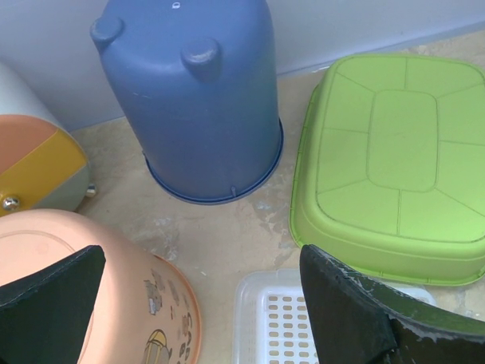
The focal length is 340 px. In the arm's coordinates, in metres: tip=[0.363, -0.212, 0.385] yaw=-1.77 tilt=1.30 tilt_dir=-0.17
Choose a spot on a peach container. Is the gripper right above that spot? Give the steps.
Peach container: pixel (141, 346)
Going straight down, the gripper lands at: (246, 329)
Offset right in the image ≈ -0.077 m
Offset up in the image ≈ -0.031 m
Image right, in the arm's axes = (cos(yaw), sin(yaw)) = (cos(-1.77), sin(-1.77)) = (-0.198, -0.980)
Image up, in the arm's axes = (-sin(yaw), cos(yaw)) = (0.980, -0.198)
Move = offset right × image right + offset up × image up = -0.077 × (-0.198, -0.980) + (-0.031) × (0.980, -0.198) = (-0.015, 0.082) m
Goal = tip + move = (0.363, -0.212) + (-0.015, 0.082) = (0.348, -0.130) m
Distance to move = √((-0.015)² + 0.082²) = 0.083 m
Lined up (within 0.02 m)? 0.083 ≥ 0.02, so no
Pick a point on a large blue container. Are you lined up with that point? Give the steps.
Large blue container: pixel (186, 49)
Going straight down, the gripper lands at: (246, 329)
Offset right in the image ≈ -0.037 m
Offset up in the image ≈ 0.231 m
Image right, in the arm's axes = (cos(yaw), sin(yaw)) = (cos(-1.77), sin(-1.77)) = (-0.198, -0.980)
Image up, in the arm's axes = (-sin(yaw), cos(yaw)) = (0.980, -0.198)
Move = offset right × image right + offset up × image up = -0.037 × (-0.198, -0.980) + 0.231 × (0.980, -0.198) = (0.234, -0.009) m
Goal = tip + move = (0.363, -0.212) + (0.234, -0.009) = (0.597, -0.221) m
Distance to move = √(0.234² + (-0.009)²) = 0.234 m
Lined up (within 0.02 m)? 0.234 ≥ 0.02, so no
